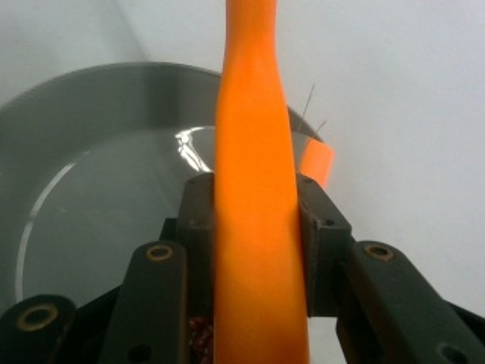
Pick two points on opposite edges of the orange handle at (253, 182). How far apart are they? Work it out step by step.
True span: about 2.1 cm
Endpoints: (215, 182), (294, 182)
Apparent span = 294 - 215 = 79 px
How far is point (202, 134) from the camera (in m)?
0.184
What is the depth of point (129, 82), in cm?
16.1
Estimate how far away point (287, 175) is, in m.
0.090
